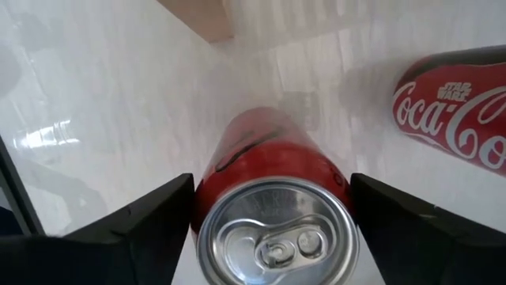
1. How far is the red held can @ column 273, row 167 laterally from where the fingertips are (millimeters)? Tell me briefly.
I'd say 3 mm left.
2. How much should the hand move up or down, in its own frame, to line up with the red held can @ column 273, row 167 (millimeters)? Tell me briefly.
Just 17 mm up.
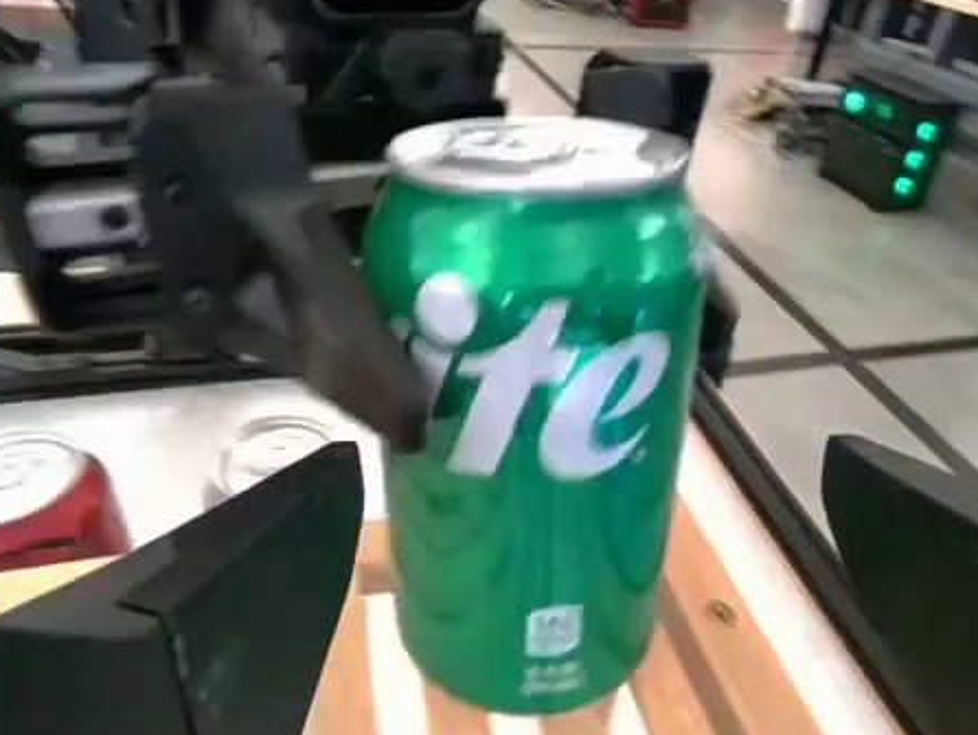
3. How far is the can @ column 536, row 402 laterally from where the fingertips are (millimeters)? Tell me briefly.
I'd say 9 mm left.
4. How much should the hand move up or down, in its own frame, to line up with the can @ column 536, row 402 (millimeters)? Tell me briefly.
Just 8 mm up.
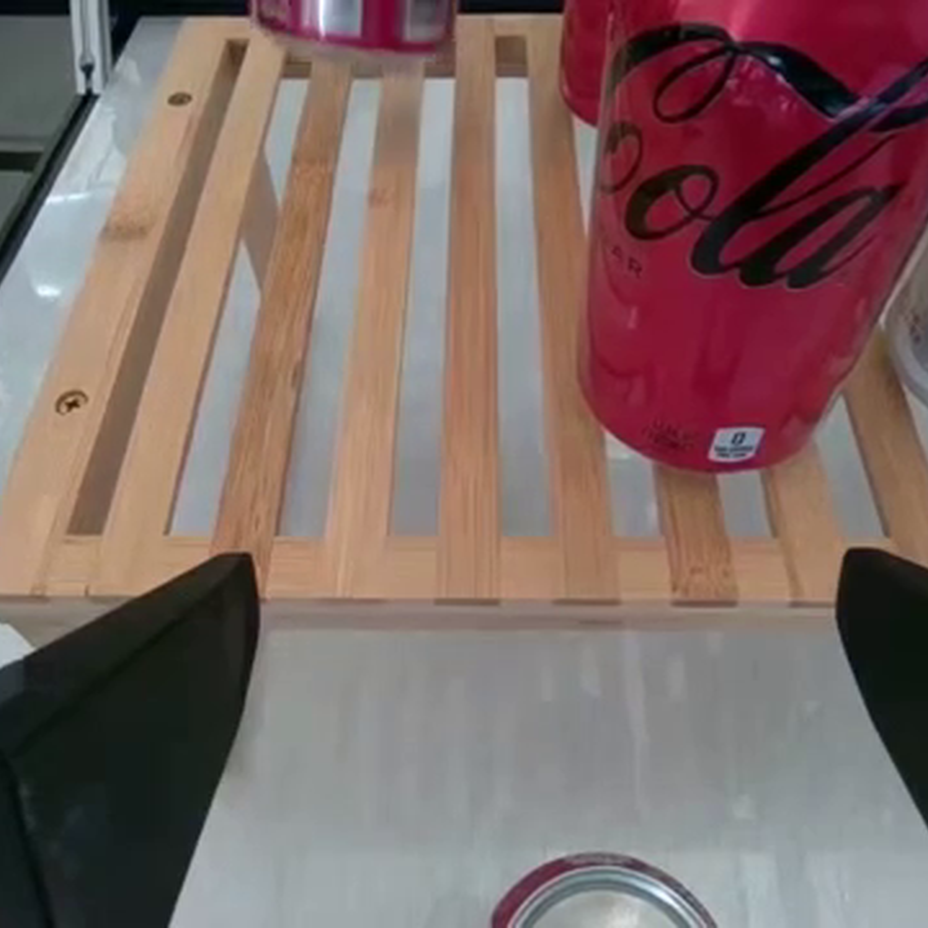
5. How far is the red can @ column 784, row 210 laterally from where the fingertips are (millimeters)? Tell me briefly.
I'd say 40 mm right.
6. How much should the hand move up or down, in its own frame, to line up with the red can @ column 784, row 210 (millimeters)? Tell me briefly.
Just 46 mm up.
